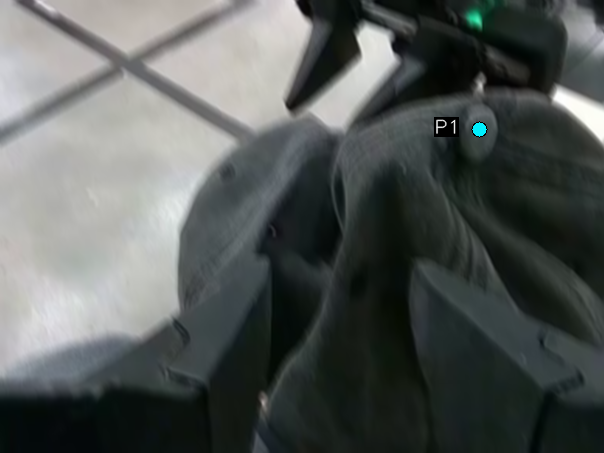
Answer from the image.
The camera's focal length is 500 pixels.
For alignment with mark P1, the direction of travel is right.
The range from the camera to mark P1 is 160mm.
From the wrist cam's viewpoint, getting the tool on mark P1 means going up.
